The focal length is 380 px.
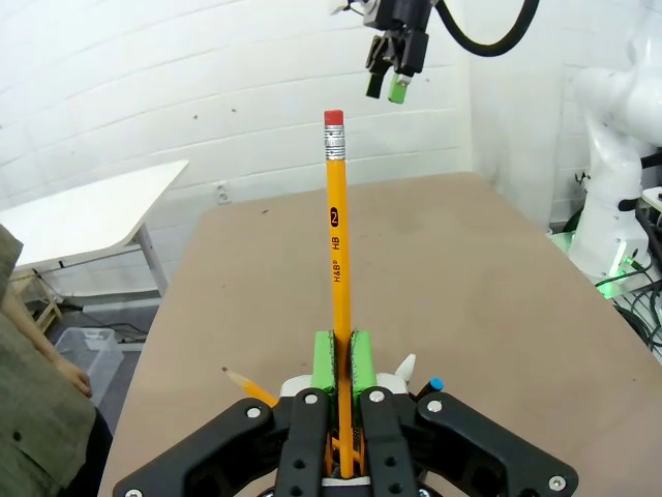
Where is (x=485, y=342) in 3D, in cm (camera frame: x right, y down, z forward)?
(16.5, 9.4, 36.9)

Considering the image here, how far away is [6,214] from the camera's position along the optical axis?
1101 millimetres

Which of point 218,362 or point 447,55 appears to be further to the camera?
point 447,55

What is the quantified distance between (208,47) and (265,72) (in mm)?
280

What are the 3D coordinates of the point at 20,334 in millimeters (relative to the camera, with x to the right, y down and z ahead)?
(-472, 124, 421)

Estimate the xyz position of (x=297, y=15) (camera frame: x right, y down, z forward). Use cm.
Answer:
(-13.6, -98.7, 133.8)

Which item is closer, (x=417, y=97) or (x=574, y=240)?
(x=574, y=240)

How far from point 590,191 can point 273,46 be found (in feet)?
4.357

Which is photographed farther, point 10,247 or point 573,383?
point 10,247

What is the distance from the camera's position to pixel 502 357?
13.66 inches

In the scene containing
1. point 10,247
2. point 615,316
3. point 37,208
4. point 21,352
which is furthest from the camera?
point 37,208

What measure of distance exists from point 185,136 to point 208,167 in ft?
0.601

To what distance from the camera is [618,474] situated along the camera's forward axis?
207 mm

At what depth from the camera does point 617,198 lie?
1.735 feet

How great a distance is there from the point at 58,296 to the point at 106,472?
7.761 feet

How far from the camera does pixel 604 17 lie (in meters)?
1.311

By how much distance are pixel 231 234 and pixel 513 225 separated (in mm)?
479

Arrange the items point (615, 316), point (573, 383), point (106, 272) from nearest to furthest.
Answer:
1. point (573, 383)
2. point (615, 316)
3. point (106, 272)

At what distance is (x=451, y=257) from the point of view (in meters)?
0.508

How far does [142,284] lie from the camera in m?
2.030

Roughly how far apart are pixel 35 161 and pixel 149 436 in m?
2.001

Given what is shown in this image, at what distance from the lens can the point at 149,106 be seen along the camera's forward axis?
148.6cm

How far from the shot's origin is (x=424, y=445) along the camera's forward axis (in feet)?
0.315
